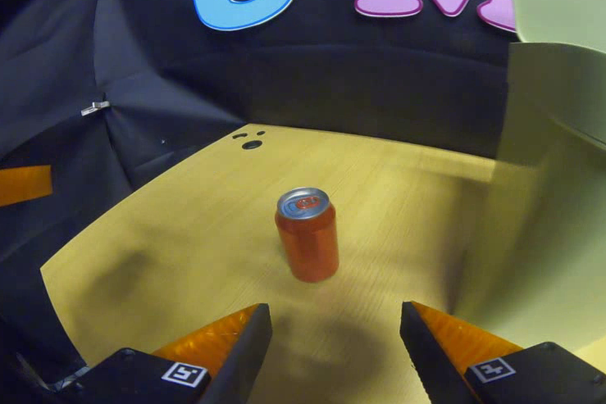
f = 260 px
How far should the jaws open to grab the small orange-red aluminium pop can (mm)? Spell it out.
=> Fifty-nine millimetres.
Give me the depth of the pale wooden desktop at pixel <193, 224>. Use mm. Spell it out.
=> Four hundred twenty-eight millimetres.
